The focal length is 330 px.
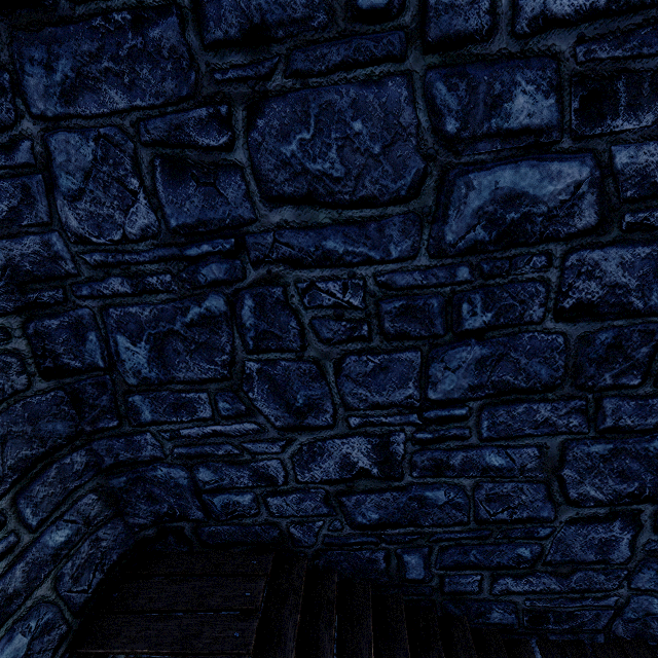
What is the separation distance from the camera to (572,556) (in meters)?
3.41

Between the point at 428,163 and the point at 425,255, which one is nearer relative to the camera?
the point at 428,163

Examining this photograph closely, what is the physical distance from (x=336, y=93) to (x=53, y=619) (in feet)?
15.5

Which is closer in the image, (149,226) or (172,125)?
(172,125)

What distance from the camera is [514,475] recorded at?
3.11m

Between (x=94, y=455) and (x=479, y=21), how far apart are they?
15.2ft

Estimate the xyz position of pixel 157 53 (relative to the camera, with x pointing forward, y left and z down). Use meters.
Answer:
(2.15, 1.12, -1.80)

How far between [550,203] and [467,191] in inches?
22.8

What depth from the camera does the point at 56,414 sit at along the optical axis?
2.94 m

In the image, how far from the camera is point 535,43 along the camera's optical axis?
1996mm

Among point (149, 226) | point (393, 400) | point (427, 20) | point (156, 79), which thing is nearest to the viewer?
point (427, 20)

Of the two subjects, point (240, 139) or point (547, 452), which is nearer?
point (240, 139)

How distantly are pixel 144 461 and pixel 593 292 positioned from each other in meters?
4.31

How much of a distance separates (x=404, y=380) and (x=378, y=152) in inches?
70.4

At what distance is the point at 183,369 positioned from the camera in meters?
2.97

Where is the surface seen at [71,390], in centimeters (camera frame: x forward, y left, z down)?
(301, 236, 56)

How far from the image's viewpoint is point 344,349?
2783 mm

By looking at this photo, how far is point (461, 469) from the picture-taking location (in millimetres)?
3127

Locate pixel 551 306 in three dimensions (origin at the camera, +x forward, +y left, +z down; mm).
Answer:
(2537, -1717, -170)

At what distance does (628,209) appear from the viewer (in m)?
2.27

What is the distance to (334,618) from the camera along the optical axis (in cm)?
311

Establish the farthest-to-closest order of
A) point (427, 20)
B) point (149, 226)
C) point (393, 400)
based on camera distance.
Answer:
1. point (393, 400)
2. point (149, 226)
3. point (427, 20)

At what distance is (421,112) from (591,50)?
103cm
